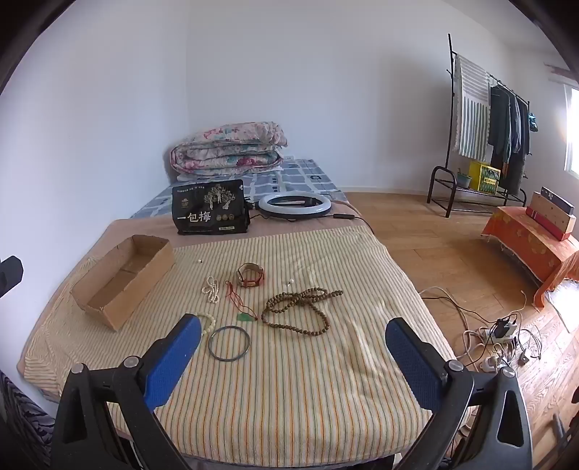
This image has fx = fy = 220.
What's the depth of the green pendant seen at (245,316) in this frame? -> 0.379 m.
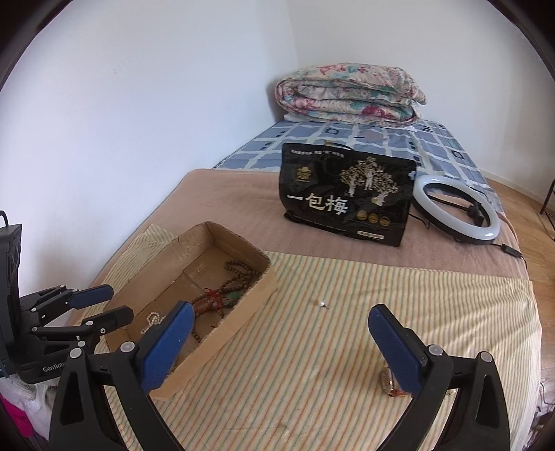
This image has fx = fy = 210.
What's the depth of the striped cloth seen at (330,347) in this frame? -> 0.243 m.
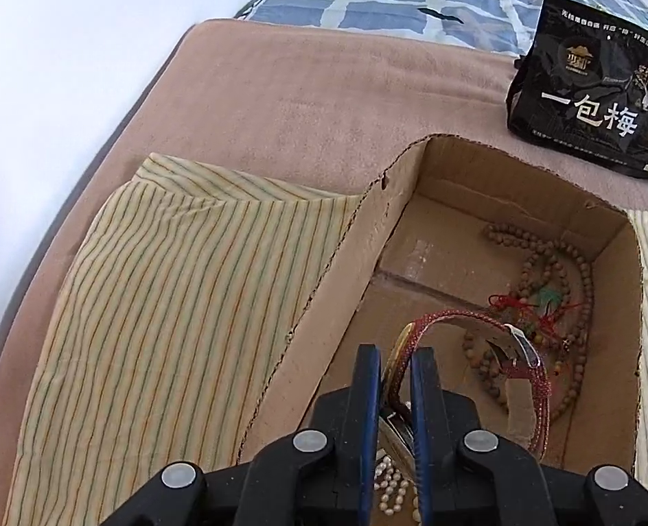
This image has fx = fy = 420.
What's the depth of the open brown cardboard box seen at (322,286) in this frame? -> 0.211 m.
